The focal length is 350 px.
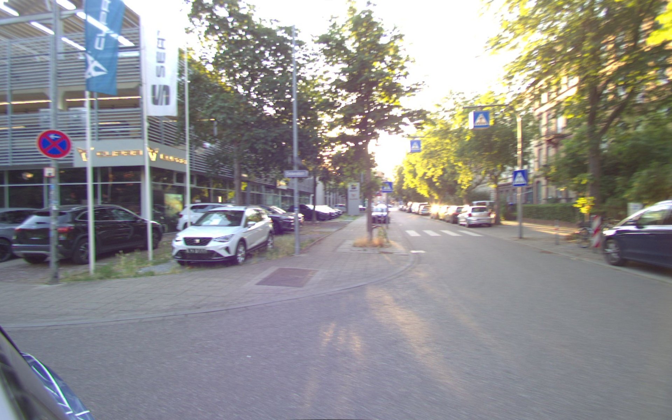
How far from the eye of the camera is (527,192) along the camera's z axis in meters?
44.3

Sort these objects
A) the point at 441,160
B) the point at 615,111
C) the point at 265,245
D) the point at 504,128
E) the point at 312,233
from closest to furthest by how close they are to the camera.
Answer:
the point at 265,245 < the point at 615,111 < the point at 312,233 < the point at 504,128 < the point at 441,160

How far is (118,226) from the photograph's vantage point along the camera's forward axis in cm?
1081

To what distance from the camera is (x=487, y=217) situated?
2363cm

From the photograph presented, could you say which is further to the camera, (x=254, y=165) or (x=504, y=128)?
(x=504, y=128)

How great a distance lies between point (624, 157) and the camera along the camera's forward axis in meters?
16.9

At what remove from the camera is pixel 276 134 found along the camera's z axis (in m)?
11.6

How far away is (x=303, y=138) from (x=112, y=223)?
6.67m

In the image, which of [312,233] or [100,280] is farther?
[312,233]

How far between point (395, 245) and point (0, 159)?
57.3ft

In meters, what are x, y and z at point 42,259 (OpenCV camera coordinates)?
(-8.27, 1.41, 10.01)

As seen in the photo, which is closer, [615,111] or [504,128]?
[615,111]

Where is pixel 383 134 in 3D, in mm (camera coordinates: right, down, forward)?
(1840, -2539, 12328)

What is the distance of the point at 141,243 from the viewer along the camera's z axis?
38.6ft

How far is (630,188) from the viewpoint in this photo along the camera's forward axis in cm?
1567

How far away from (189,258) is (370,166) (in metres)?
7.56

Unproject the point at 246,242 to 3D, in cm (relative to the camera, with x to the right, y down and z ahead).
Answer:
(-229, 87, 944)

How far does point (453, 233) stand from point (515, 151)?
9.96 meters

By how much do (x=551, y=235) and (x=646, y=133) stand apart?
6.49 m

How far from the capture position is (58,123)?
50.6 ft

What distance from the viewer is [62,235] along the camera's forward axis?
9.14m

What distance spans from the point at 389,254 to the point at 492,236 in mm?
8789

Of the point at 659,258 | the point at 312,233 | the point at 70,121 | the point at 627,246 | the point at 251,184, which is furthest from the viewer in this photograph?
the point at 251,184
